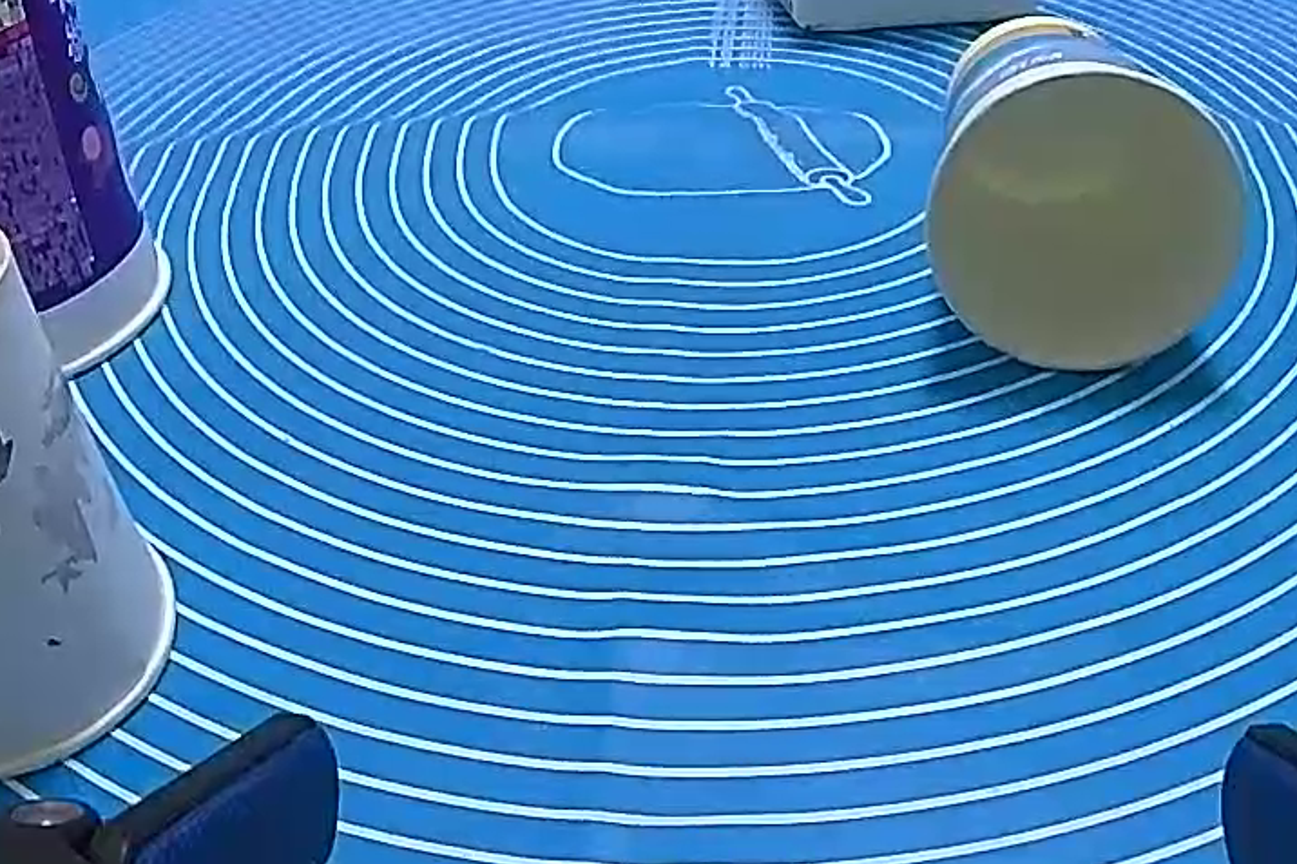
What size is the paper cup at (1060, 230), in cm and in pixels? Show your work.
True span ≈ 6.8 cm
Opposite edges: (982, 339), (1167, 82)
Span in the image = sqrt((1167 - 982)^2 + (339 - 82)^2) = 317 px
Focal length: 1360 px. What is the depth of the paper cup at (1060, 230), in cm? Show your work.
Distance = focal length * true span / span in the image = 1360 * 6.8 / 317 = 29.2 cm
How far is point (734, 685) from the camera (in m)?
0.22
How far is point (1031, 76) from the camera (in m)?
0.27
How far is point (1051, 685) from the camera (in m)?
0.22
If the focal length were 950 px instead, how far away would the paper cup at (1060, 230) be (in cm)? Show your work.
Distance = focal length * true span / span in the image = 950 * 6.8 / 317 = 20.4 cm
